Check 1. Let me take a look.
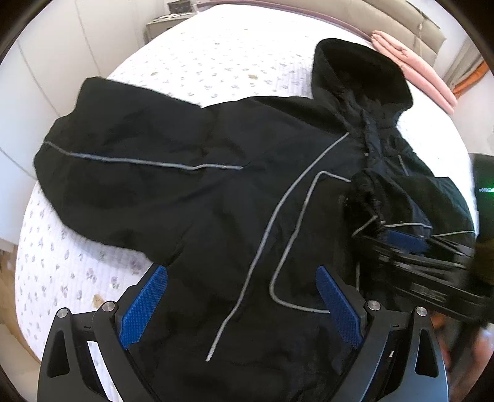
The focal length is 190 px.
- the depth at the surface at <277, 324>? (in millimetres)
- 184 mm
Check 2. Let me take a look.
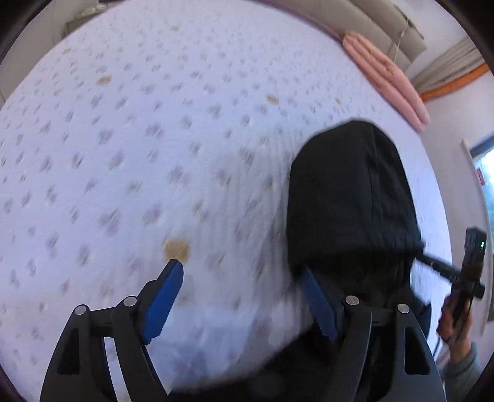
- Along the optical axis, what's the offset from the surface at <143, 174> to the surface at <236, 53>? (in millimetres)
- 109 mm
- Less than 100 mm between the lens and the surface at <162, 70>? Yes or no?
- no
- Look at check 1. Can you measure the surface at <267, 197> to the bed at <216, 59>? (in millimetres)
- 424 mm
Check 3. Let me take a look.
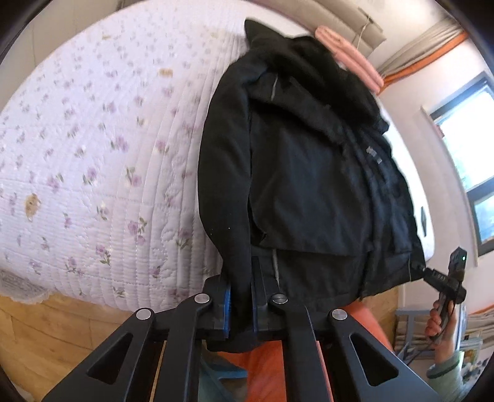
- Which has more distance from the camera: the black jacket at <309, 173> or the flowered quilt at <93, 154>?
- the black jacket
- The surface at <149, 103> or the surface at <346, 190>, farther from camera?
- the surface at <346, 190>
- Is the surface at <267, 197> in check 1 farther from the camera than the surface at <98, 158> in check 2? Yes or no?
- yes
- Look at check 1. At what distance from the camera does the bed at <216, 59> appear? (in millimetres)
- 384 mm
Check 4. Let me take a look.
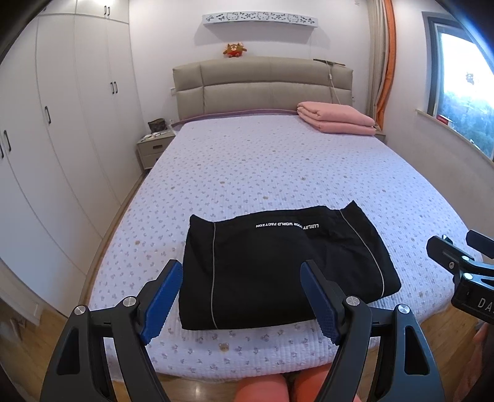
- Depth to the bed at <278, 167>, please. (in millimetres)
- 930 mm
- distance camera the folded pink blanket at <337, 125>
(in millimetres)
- 1359 mm
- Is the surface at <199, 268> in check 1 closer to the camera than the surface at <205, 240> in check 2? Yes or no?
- no
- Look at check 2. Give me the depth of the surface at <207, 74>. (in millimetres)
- 219 mm
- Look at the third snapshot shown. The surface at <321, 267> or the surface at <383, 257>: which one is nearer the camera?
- the surface at <321, 267>
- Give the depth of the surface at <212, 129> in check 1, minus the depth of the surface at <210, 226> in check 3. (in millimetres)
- 132 mm
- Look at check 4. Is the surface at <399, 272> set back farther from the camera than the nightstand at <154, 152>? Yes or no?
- no
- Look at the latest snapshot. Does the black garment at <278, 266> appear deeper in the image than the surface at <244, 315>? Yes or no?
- yes
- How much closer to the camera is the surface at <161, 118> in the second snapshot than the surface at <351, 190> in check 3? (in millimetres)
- 43 mm
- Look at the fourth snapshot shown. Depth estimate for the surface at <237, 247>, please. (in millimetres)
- 497 mm
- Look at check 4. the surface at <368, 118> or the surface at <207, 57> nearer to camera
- the surface at <368, 118>
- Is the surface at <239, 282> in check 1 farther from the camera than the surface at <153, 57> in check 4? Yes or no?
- no
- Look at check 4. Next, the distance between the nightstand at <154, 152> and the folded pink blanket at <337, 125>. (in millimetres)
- 1831 mm
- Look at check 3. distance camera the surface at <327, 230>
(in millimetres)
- 180 mm
